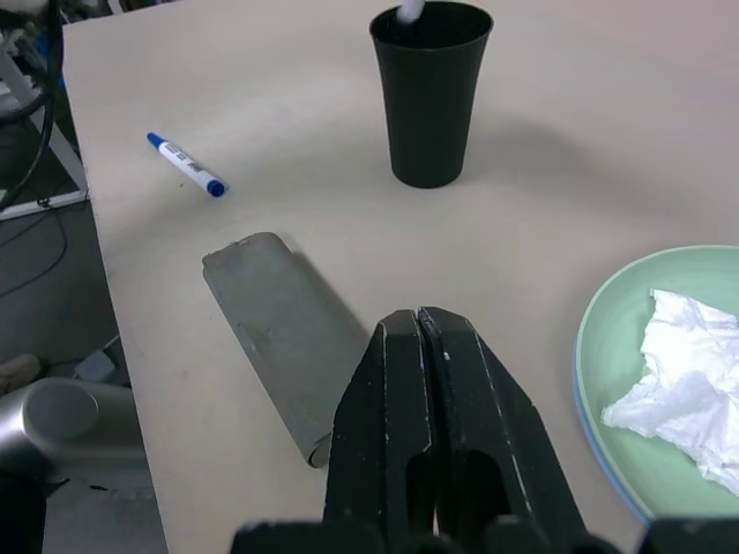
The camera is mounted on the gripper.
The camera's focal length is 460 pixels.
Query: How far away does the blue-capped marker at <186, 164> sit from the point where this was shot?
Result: approx. 40.5 cm
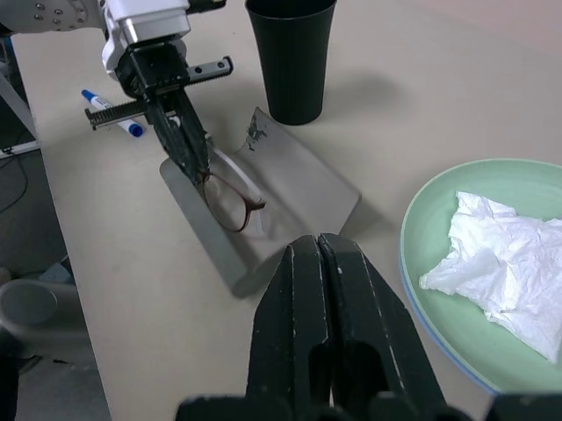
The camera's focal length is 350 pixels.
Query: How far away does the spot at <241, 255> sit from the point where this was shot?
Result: approx. 26.1 cm
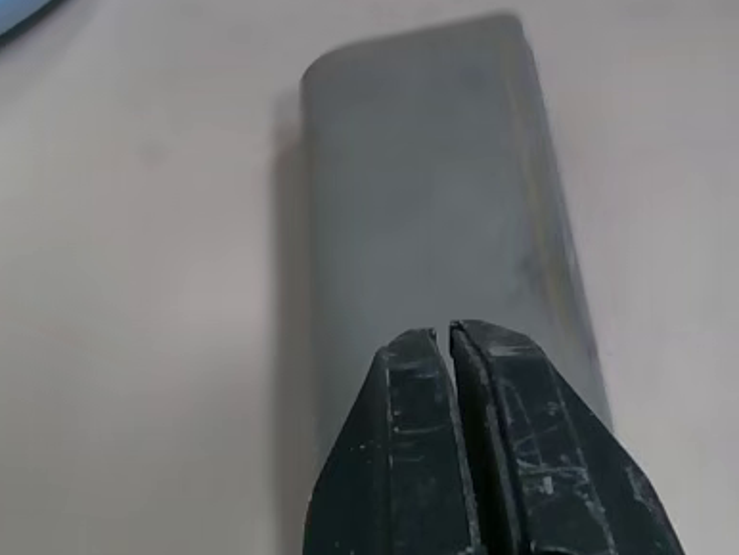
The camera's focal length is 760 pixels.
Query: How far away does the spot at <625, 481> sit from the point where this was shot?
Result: approx. 6.6 cm
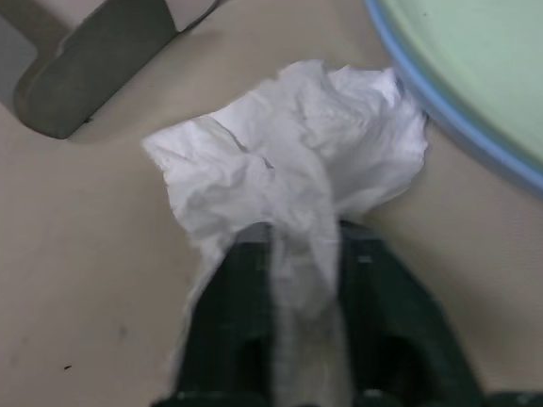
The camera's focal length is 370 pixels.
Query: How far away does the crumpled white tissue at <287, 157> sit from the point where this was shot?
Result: approx. 9.6 cm
